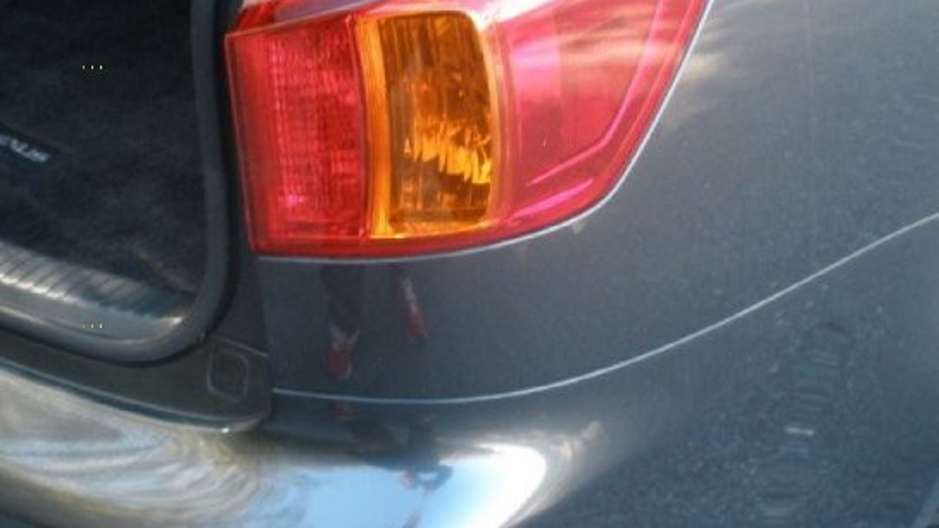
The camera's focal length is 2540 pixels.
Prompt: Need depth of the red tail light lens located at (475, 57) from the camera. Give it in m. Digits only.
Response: 1.58

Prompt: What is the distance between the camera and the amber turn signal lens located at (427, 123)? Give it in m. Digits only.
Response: 1.60

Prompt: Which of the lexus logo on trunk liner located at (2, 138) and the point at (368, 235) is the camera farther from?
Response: lexus logo on trunk liner located at (2, 138)

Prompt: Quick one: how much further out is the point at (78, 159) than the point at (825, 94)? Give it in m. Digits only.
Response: 0.54

